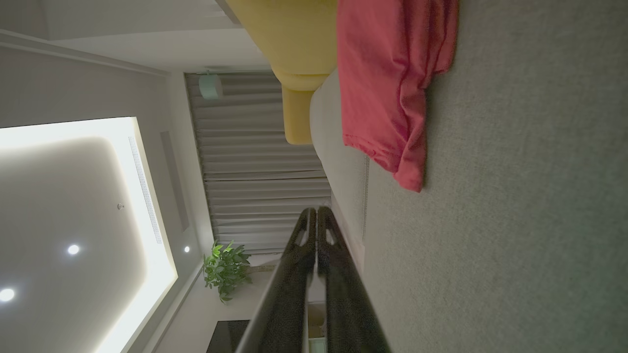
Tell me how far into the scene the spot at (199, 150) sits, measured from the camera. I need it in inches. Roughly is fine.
It's roughly 145 inches from the lens.
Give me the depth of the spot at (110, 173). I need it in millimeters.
I'd say 2539 millimeters.
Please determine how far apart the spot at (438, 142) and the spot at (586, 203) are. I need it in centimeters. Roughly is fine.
About 10 centimeters apart.
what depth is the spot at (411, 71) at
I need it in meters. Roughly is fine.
0.18 meters.
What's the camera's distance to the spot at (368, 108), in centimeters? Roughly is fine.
23 centimeters, roughly.
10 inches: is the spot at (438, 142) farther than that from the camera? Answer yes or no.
No
